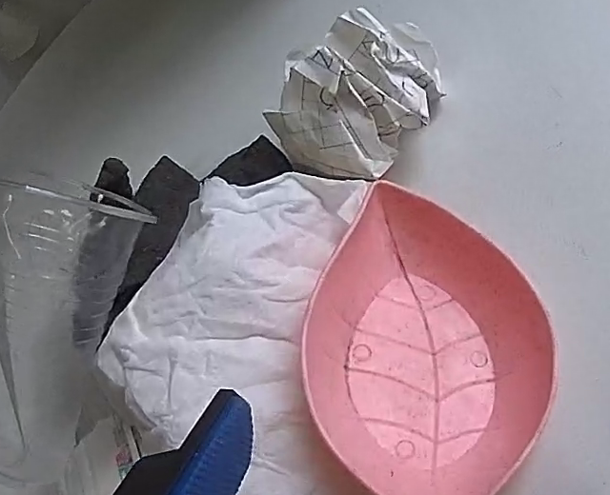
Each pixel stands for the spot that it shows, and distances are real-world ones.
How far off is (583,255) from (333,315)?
2.93 inches

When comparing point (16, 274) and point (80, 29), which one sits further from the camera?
point (80, 29)

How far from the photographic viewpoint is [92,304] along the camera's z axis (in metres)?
0.17

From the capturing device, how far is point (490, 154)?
0.19 meters

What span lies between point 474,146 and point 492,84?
0.03m

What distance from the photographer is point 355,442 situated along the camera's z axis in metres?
0.14

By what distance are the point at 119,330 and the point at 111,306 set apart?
0.01m

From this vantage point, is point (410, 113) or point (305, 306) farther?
point (410, 113)

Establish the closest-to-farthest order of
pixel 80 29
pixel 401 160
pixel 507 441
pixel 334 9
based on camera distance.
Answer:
1. pixel 507 441
2. pixel 401 160
3. pixel 334 9
4. pixel 80 29

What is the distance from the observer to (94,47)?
49.4 cm

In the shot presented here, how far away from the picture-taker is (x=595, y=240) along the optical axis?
155 millimetres

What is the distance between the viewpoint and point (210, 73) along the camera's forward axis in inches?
13.25

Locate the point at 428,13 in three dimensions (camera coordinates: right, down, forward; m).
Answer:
(0.053, -0.108, 0.249)

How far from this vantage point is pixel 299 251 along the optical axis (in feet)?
0.54

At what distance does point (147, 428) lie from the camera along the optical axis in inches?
6.05

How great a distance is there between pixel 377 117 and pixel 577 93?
2.77 inches

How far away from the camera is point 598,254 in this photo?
0.15 meters

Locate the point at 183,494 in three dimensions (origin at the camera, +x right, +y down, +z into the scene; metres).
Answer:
(-0.021, 0.039, 0.088)

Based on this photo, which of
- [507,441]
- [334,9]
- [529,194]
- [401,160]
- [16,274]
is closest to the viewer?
[507,441]

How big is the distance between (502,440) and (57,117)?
458 millimetres

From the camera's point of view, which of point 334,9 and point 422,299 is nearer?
point 422,299

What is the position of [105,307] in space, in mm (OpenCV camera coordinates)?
(-61, 18, 171)
